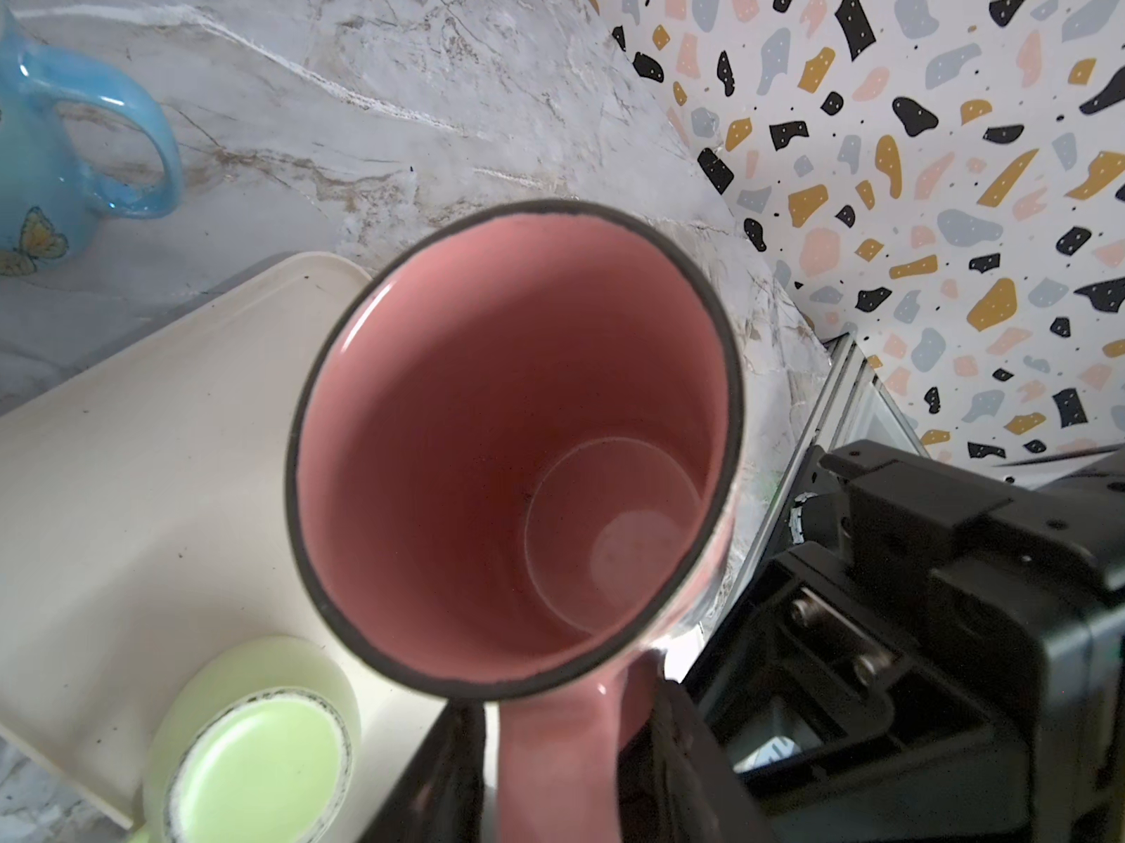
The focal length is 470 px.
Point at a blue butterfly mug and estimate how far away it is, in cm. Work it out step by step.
Position in the image: (5, 197)
Endpoints: (44, 46), (44, 267)
Size in the image = 267 - 46 = 221 px
Actual size ≈ 10.3 cm
Depth = focal length × actual size / size in the image = 470 × 10.3 / 221 = 21.9 cm
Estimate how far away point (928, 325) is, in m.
0.63
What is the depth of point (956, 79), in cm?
48.6
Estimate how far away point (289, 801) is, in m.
0.17
